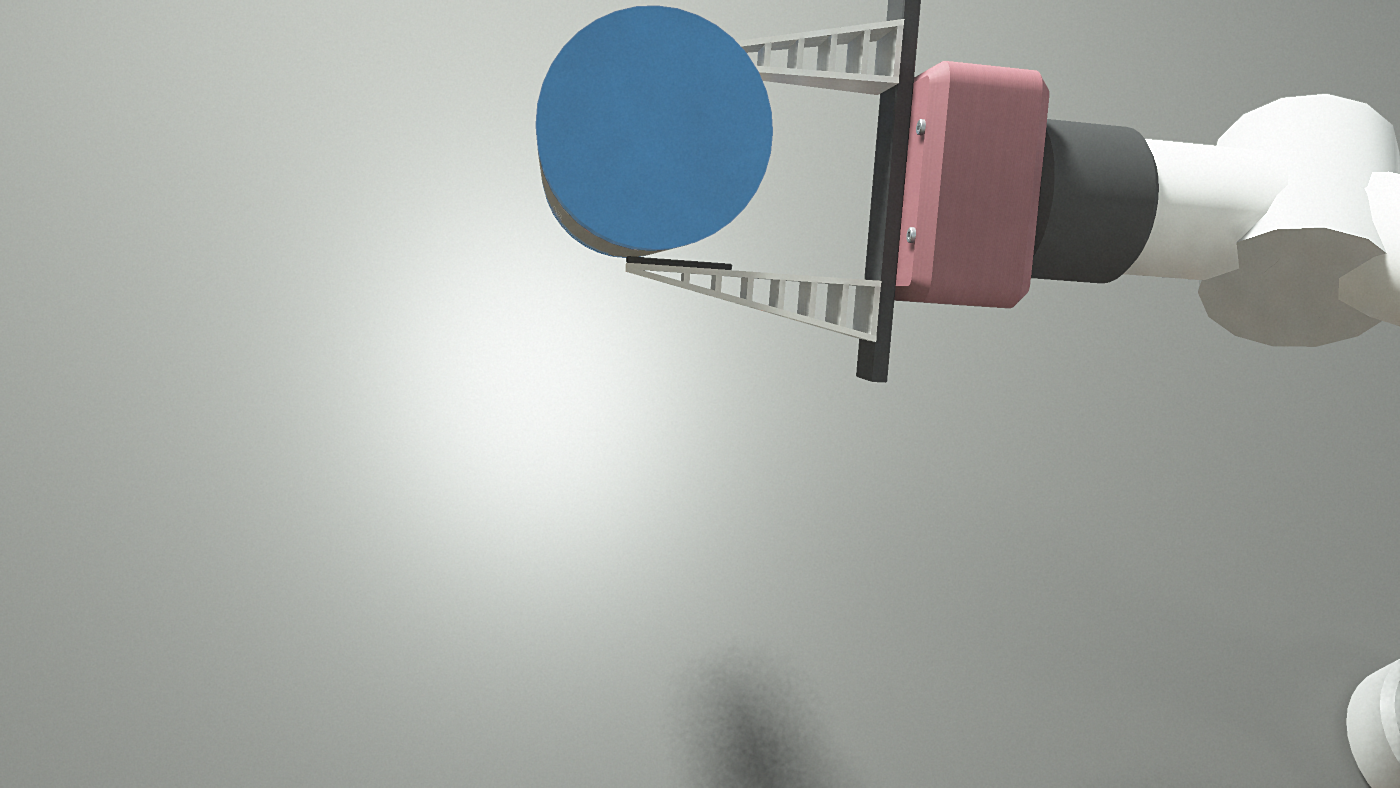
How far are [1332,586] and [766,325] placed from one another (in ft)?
1.069

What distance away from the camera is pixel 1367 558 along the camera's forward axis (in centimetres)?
53.7

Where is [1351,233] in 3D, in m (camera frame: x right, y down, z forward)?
(0.208, -0.051, 0.330)

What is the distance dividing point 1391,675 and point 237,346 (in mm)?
611

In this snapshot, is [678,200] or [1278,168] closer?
[678,200]

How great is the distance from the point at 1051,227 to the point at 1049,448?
26.0cm

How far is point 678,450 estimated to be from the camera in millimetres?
560

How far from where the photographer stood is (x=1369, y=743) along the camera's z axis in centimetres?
46.7

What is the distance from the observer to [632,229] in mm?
259

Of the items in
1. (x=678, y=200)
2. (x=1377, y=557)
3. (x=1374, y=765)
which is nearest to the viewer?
(x=678, y=200)

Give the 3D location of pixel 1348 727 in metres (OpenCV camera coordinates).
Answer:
(0.304, 0.156, 0.484)

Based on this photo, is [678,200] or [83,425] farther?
[83,425]

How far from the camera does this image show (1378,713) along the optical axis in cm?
46.4

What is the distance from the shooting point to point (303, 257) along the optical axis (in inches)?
24.57

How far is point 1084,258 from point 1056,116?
0.410 meters

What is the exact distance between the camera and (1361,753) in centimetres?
47.3

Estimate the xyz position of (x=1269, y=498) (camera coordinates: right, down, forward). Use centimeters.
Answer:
(30.6, 5.6, 55.4)

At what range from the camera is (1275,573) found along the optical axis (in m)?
0.531

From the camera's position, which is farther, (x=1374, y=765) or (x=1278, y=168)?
(x=1374, y=765)

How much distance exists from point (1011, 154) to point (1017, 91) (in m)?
0.019

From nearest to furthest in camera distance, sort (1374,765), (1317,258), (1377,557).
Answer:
(1317,258)
(1374,765)
(1377,557)

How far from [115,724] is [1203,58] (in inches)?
31.18

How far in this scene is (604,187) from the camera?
257 millimetres
